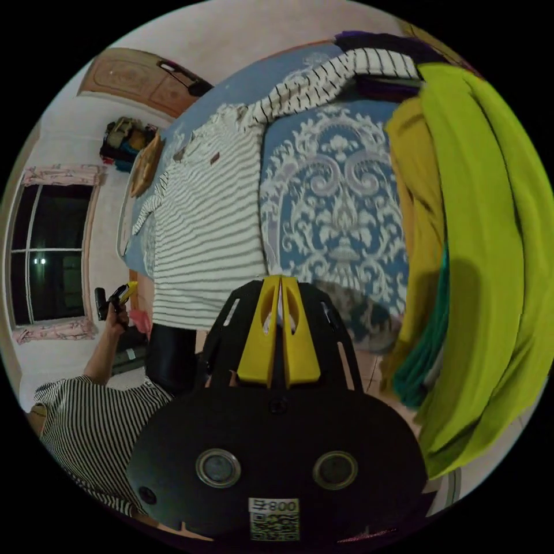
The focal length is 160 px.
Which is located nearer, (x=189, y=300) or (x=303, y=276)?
(x=303, y=276)

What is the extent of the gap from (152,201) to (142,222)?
0.231m

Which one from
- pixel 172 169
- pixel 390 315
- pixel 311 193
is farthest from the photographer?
pixel 172 169

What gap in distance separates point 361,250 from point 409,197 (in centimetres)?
12.5

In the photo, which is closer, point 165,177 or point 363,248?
point 363,248

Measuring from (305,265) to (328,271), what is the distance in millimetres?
46

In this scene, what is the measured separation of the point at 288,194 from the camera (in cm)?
32.0

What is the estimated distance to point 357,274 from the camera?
259 millimetres

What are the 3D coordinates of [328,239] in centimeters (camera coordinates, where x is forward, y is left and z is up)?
(28.3, -9.1, 7.7)

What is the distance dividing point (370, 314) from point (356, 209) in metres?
0.186

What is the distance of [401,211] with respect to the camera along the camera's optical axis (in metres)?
0.212

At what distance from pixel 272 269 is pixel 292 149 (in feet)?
0.962

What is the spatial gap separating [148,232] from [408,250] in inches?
46.50

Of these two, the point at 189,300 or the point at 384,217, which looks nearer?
the point at 384,217

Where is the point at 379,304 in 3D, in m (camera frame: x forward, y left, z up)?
(0.240, -0.170, -0.040)

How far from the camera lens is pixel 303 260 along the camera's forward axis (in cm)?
30.7

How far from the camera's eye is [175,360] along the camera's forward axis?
0.536 meters

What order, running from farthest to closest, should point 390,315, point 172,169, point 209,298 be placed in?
point 172,169 → point 209,298 → point 390,315

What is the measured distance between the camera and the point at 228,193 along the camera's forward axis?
0.407 meters

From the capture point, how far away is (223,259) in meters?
0.412

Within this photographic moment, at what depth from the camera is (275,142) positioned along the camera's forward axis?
0.331 m

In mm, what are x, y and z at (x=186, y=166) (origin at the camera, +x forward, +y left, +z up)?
(543, 414, 510)

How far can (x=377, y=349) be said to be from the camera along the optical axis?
0.788 ft
